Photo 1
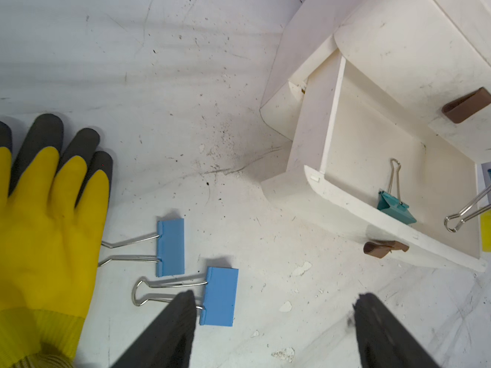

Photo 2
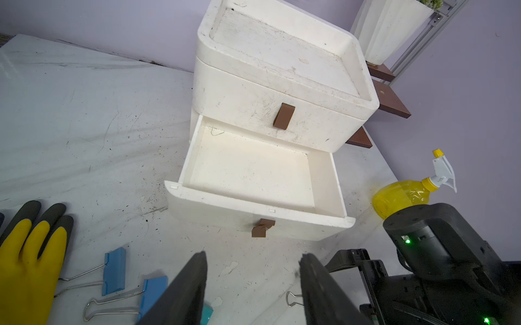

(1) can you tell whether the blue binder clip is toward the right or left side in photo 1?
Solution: Right.
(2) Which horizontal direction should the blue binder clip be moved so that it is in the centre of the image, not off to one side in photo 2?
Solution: Right.
